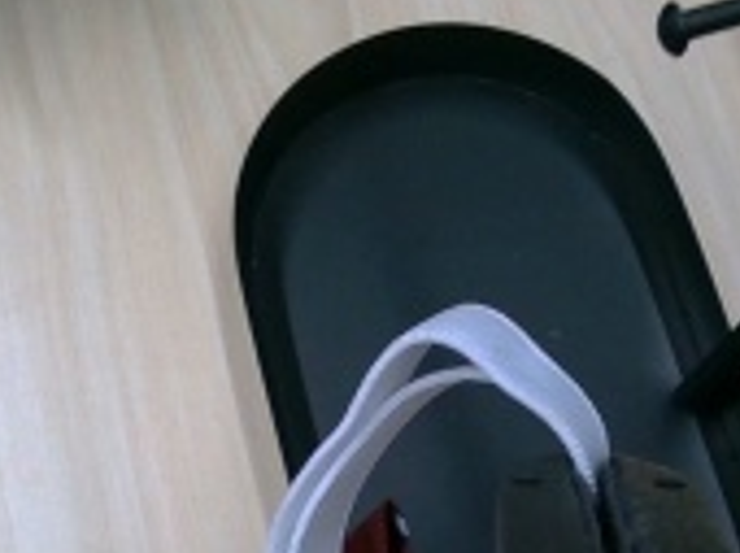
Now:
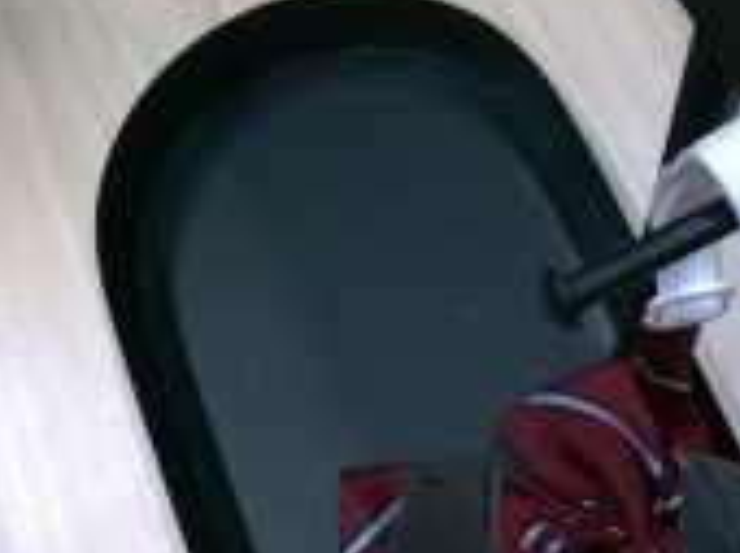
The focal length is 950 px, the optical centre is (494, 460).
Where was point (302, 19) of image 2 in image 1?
[426, 45]
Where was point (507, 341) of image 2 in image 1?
[584, 366]
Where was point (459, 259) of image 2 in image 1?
[548, 285]
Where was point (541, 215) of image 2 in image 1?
[624, 257]
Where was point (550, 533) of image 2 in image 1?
hidden
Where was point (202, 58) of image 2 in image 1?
[341, 64]
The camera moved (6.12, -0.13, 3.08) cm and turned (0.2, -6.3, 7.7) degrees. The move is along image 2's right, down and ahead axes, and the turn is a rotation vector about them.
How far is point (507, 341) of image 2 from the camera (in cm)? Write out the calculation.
Same point in image 1: (584, 366)
Lens distortion: small
Corrected for the turn = (584, 366) rotated by (-0.2, 6.3, -7.7) degrees = (677, 349)
Shift in x = 677 − 507 = 170 px
Pixels from centre = 677 − 494 = 183 px
Depth = (focal length × move right − pixels from centre × move ahead) / shift = (950 × 6.12 − 183 × 3.08) / 170 = (5814 − 563.64) / 170 = 5250.36 / 170 = 30.9 cm
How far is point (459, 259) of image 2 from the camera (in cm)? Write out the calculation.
Same point in image 1: (548, 285)
Lens distortion: small
Corrected for the turn = (548, 285) rotated by (-0.2, 6.3, -7.7) degrees = (629, 274)
Shift in x = 629 − 459 = 170 px
Pixels from centre = 629 − 494 = 135 px
Depth = (focal length × move right − pixels from centre × move ahead) / shift = (950 × 6.12 − 135 × 3.08) / 170 = (5814 − 415.8) / 170 = 5398.2 / 170 = 31.8 cm
